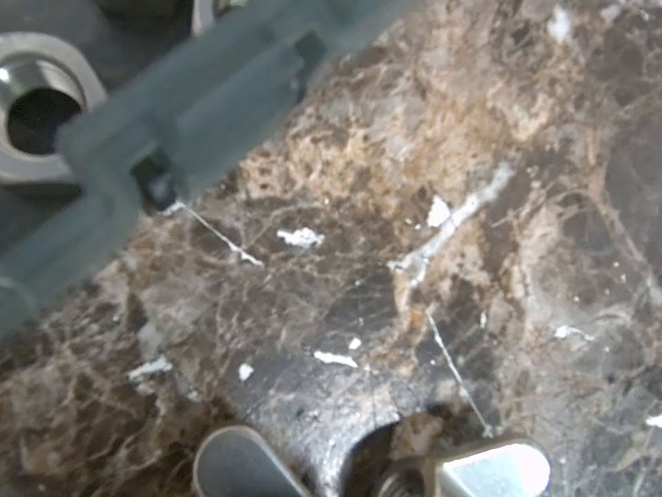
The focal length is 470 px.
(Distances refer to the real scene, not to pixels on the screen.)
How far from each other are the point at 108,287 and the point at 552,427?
113 mm

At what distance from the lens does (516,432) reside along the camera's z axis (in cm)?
12.1

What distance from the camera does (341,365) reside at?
0.106 metres

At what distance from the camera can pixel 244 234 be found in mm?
101

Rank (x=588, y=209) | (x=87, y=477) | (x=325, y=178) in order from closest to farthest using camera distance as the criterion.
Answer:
1. (x=87, y=477)
2. (x=325, y=178)
3. (x=588, y=209)

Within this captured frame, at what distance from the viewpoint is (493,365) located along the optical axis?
0.120m

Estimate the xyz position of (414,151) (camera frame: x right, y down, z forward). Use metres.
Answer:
(0.019, -0.022, 0.117)

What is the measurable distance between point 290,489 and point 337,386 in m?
0.025

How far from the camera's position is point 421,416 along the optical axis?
0.368ft

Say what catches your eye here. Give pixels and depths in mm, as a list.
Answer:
- silver wing nut (255, 488): 86 mm

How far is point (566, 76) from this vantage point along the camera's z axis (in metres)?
0.135

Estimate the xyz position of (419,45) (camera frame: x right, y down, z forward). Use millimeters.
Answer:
(21, -46, 120)

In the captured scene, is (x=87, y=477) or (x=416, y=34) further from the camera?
(x=416, y=34)

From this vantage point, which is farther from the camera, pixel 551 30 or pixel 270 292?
pixel 551 30

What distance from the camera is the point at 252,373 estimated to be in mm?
99

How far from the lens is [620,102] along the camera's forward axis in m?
0.141

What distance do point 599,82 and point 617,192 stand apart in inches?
1.12

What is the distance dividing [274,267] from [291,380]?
0.024 metres
